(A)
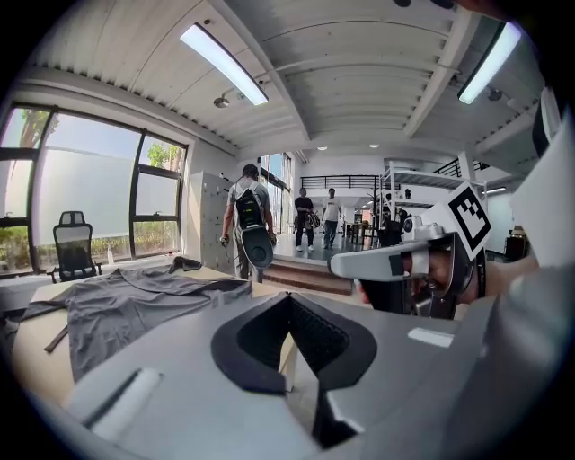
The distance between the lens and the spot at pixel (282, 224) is 585 cm.
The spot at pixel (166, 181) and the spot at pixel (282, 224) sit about 446 cm from each other.
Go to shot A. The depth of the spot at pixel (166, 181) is 196 cm.
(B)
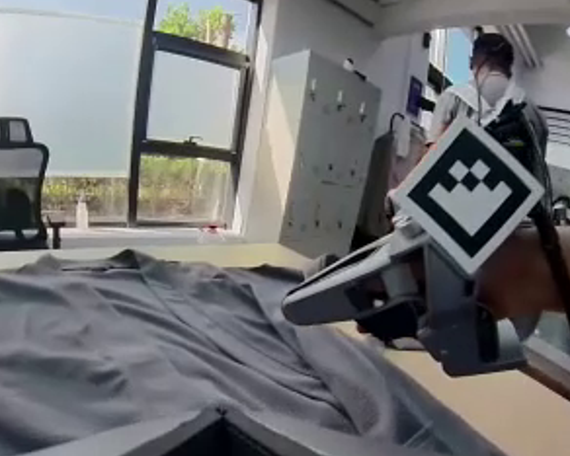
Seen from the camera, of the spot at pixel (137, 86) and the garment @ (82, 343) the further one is the spot at pixel (137, 86).
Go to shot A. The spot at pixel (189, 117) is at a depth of 172 cm.
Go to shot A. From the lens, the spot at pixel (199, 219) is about 200 cm away.
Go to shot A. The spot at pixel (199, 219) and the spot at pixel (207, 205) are 28 cm apart.
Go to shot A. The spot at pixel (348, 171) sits 536 cm from the camera.
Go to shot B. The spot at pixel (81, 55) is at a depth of 166 cm.
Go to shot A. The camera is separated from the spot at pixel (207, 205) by 210 cm.
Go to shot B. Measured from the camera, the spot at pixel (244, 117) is 252 cm away.
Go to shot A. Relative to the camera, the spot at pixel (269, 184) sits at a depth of 514 cm.
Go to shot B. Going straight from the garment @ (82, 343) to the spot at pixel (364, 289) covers 28 cm.
